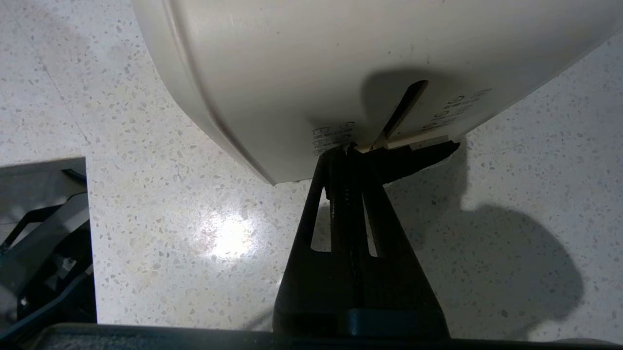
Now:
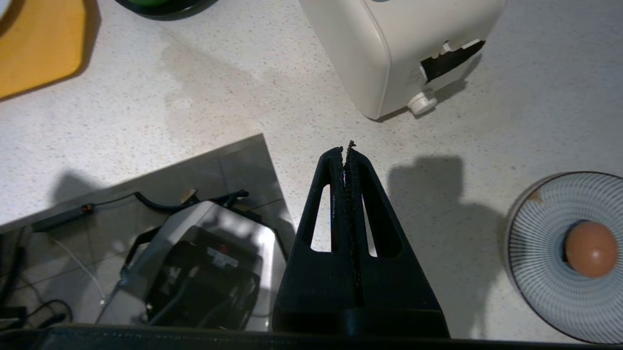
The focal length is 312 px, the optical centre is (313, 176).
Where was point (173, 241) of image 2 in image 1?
[70, 228]
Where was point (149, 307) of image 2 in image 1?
[23, 303]
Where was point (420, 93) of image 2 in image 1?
hidden
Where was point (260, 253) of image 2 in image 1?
hidden
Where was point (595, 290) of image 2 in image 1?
out of view
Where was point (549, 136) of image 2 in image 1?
[572, 267]
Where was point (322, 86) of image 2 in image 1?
hidden
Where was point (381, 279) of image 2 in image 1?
on the gripper
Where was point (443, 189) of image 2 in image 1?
hidden
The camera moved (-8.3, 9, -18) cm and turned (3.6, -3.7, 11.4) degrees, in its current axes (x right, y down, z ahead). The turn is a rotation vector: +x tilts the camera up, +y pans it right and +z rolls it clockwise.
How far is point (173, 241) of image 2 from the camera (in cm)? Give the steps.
In image 1: (70, 228)
Lens distortion: small
Corrected for the turn = (70, 228) rotated by (-3.6, 3.7, -11.4) degrees = (113, 289)
Shift in x = 113 − 173 = -60 px
Pixels from centre = 113 − 313 = -200 px
Depth = (focal length × move right − pixels from centre × move ahead) / shift = (312 × (-8.3) − (-200) × (-18)) / (-60) = (-2589.6 − 3600) / (-60) = -6189.6 / (-60) = 103.2 cm
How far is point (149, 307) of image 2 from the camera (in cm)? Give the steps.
In image 1: (23, 303)
Lens distortion: small
Corrected for the turn = (23, 303) rotated by (-3.6, 3.7, -11.4) degrees = (81, 371)
Shift in x = 81 − 149 = -68 px
Pixels from centre = 81 − 313 = -232 px
Depth = (focal length × move right − pixels from centre × move ahead) / shift = (312 × (-8.3) − (-232) × (-18)) / (-68) = (-2589.6 − 4176) / (-68) = -6765.6 / (-68) = 99.5 cm
